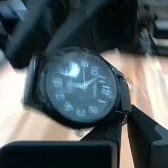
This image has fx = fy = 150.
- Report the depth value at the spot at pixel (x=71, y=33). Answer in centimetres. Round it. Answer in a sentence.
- Looking through the camera, the spot at pixel (x=71, y=33) is about 8 centimetres away.
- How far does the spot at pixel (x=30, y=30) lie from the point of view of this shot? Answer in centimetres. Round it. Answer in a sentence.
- The image puts the spot at pixel (x=30, y=30) at a depth of 9 centimetres.
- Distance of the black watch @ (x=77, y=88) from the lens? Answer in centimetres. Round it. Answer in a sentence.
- Seen from the camera, the black watch @ (x=77, y=88) lies at a depth of 8 centimetres.
